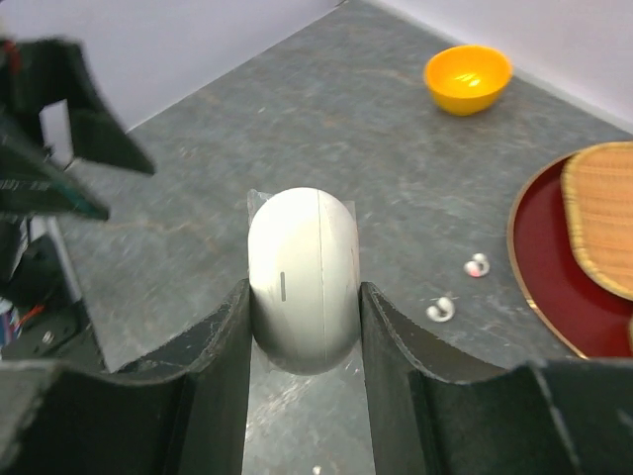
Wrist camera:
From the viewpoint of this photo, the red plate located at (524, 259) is 16.7 inches away.
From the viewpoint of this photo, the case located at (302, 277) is 5.0 inches away.
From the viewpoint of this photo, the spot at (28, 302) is 19.7 inches away.
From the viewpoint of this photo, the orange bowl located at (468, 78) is 22.1 inches away.
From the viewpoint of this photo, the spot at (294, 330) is 5.1 inches away.
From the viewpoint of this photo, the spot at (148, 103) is 30.2 inches away.
